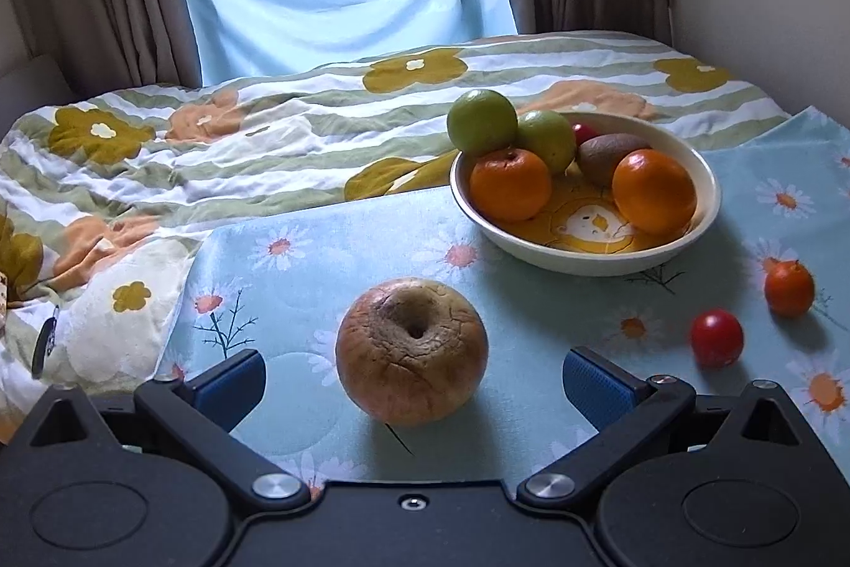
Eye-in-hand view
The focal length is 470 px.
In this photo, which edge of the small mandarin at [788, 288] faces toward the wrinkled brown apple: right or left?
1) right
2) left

2

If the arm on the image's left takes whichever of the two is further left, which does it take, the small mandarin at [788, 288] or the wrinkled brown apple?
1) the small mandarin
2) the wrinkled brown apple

2

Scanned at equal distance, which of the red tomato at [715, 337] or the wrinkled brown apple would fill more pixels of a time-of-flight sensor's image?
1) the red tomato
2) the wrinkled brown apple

2

